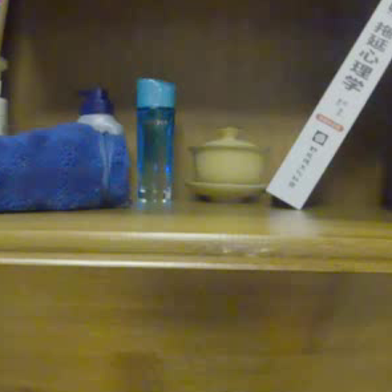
sensor-to-pixel x=363, y=253 distance: 160 mm
the tabletop at x=198, y=234 camera depth: 166 mm
closest between the white book at x=342, y=101 and pixel x=251, y=355: pixel x=251, y=355
line length the tabletop at x=198, y=234 to the dark-capped bottle at x=99, y=111: 343 mm
the rolled blue towel at x=5, y=171 to the wooden cabinet at x=198, y=317 straight line: 182 mm
the rolled blue towel at x=5, y=171 camera range: 264 mm
estimated depth of the saucer at x=230, y=192: 408 mm
camera range to the wooden cabinet at x=198, y=317: 151 mm
